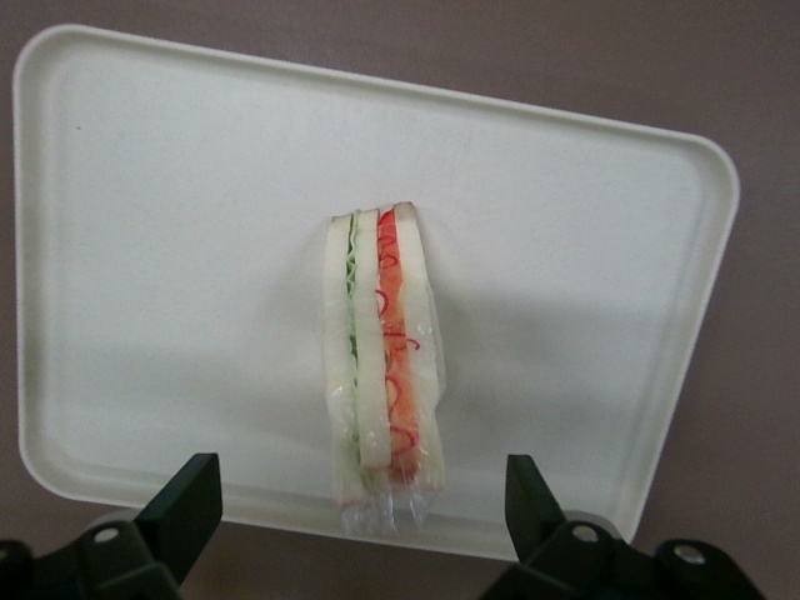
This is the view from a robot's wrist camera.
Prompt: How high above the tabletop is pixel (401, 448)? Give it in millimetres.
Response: 98mm

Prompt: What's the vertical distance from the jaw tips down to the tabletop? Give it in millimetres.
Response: 124mm

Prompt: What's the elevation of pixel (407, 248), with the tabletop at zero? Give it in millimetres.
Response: 35mm

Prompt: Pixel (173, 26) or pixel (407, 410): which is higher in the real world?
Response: Pixel (407, 410)

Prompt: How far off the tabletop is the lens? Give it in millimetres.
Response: 272mm

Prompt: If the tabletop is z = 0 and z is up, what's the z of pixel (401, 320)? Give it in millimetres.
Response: 66mm

